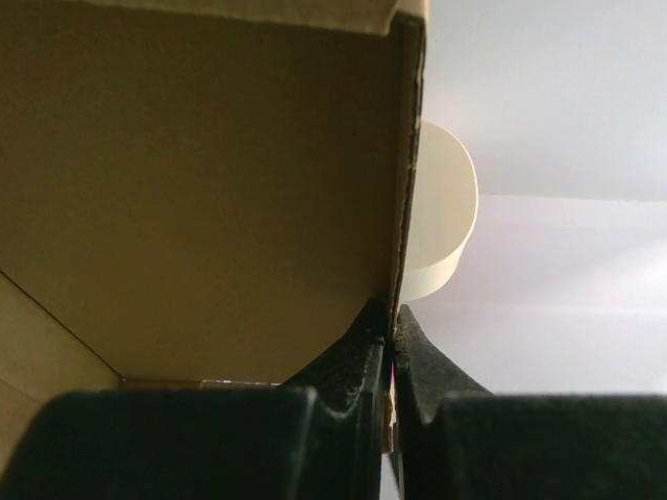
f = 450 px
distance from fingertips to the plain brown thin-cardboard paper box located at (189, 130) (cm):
8
